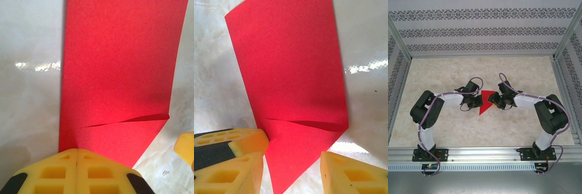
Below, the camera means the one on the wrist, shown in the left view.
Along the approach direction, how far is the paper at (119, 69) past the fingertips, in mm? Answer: 25 millimeters
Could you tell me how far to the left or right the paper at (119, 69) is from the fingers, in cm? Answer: 2.5 centimeters right
